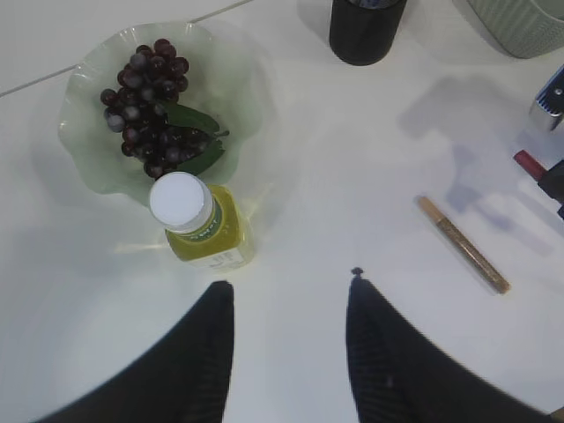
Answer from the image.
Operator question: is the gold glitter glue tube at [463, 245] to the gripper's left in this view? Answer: no
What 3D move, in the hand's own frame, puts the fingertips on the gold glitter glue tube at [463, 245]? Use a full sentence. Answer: Measured from the fingertips in the gripper's own frame, the gold glitter glue tube at [463, 245] lies 191 mm right, 145 mm down and 320 mm forward.
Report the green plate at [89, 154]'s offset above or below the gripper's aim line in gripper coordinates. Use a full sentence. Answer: For the arm to point straight at the green plate at [89, 154], its up/down shift in the gripper frame is 55 mm down.
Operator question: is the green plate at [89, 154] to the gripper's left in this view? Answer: yes
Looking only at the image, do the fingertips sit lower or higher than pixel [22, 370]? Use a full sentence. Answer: In the image, the fingertips appear higher than pixel [22, 370].
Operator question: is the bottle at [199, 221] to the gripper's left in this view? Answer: yes
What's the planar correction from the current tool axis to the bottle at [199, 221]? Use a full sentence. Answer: The sideways and vertical offset from the gripper's axis to the bottle at [199, 221] is 61 mm left and 51 mm down.
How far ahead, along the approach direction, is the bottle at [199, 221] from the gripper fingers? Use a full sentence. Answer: For the fingertips to be even with the bottle at [199, 221], the arm must advance 172 mm.
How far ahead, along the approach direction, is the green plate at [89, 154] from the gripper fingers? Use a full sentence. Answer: For the fingertips to be even with the green plate at [89, 154], the arm must advance 358 mm.
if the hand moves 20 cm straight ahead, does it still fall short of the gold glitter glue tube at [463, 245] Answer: yes
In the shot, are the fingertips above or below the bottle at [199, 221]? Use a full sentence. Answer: In the shot, the fingertips are below the bottle at [199, 221].
